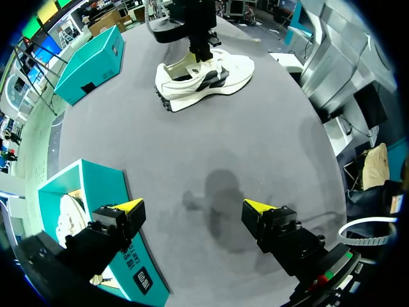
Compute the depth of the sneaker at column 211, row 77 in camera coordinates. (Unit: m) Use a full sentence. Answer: The camera is separated from the sneaker at column 211, row 77 by 0.276 m.
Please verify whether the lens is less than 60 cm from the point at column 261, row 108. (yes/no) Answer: Yes
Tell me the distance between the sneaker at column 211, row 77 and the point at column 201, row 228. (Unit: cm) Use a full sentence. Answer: The distance from the sneaker at column 211, row 77 to the point at column 201, row 228 is 33.9 cm.
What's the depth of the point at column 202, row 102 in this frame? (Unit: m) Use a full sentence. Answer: From the viewpoint of this photo, the point at column 202, row 102 is 0.339 m away.
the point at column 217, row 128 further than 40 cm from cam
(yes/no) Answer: No
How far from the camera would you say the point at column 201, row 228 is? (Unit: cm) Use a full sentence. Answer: The point at column 201, row 228 sits 26.1 cm from the camera.
